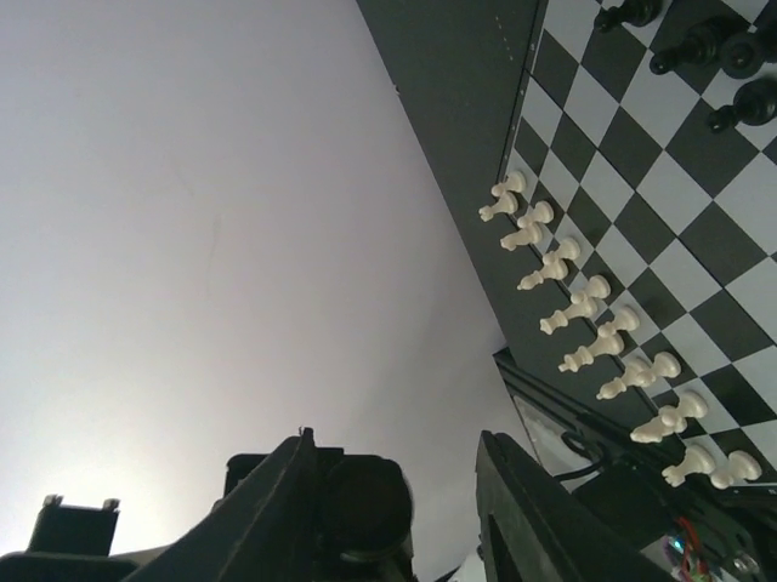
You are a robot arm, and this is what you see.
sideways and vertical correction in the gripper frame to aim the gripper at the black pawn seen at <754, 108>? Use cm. right: 12.3, up: 5.8
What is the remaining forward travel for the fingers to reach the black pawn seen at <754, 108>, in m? 0.104
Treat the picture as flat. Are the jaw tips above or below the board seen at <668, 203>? below
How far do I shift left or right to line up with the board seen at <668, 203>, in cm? right: 13.2
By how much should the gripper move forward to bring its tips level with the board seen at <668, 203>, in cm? 15.5
